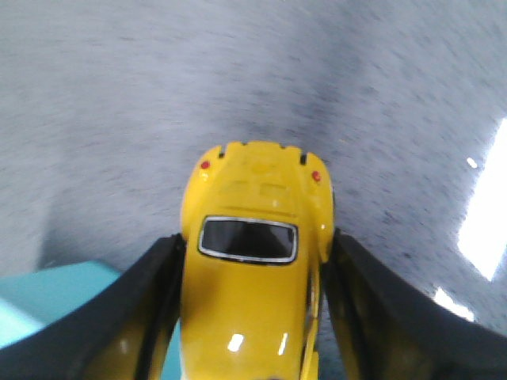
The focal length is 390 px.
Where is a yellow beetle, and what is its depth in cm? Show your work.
Pixel: (257, 223)
Opposite edges: (186, 260), (326, 261)
Apparent span = √((326 - 186)² + (261 - 260)²) = 140 px
Physical span ≈ 4.1 cm
Depth = focal length × physical span / apparent span = 390 × 4.1 / 140 = 11.4 cm
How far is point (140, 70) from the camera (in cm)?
29.3
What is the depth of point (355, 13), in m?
0.236
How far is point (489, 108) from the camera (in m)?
0.215
